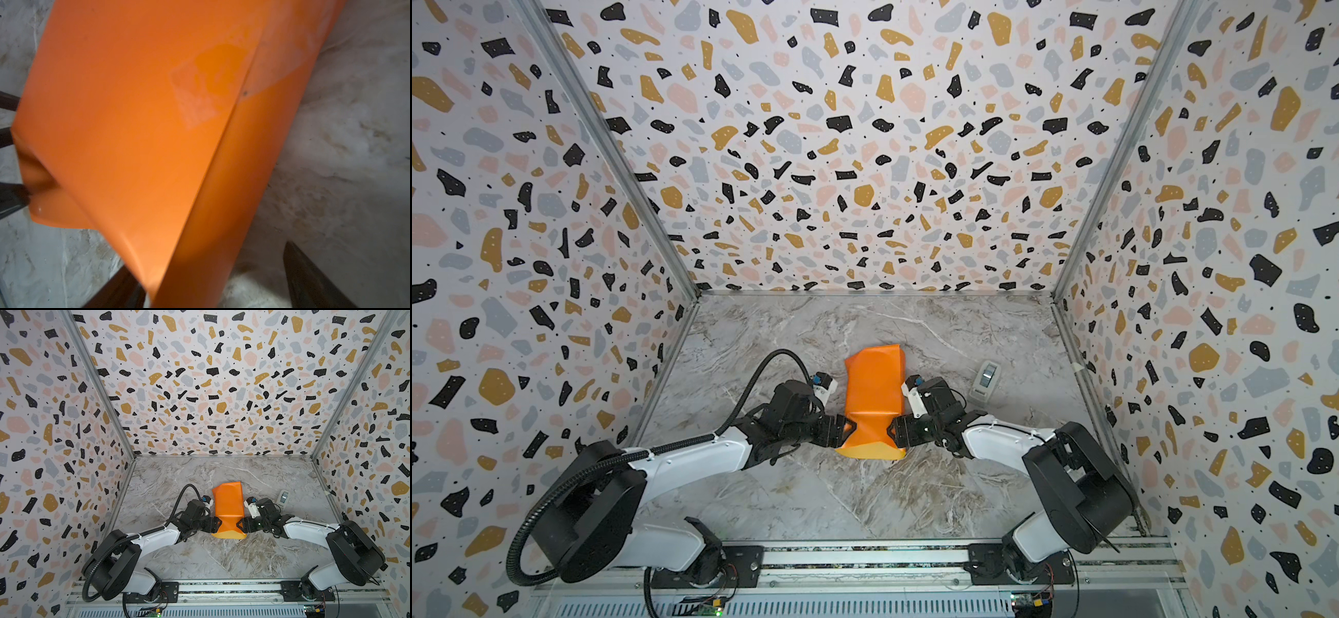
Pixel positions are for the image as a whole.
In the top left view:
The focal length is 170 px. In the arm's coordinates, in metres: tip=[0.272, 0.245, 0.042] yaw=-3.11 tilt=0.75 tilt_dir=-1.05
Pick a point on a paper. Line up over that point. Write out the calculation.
Paper: pixel (135, 120)
Going straight down, the gripper lands at: (235, 238)
Offset right in the picture ≈ -0.018 m
Offset up in the picture ≈ 0.057 m
Picture right, in the arm's axes = (cos(yaw), sin(yaw)) = (cos(-3.11), sin(-3.11)) = (-1.000, -0.032)
Picture up, in the arm's axes = (-sin(yaw), cos(yaw)) = (0.032, -1.000)
Move = offset right × picture right + offset up × picture up = -0.018 × (-1.000, -0.032) + 0.057 × (0.032, -1.000) = (0.020, -0.056) m
Goal = tip + move = (0.272, 0.245) + (0.020, -0.056) = (0.292, 0.189) m
Length of the move = √(0.020² + (-0.056)²) = 0.059 m
Lined up before moving (within 0.02 m)? 0.059 ≥ 0.02, so no
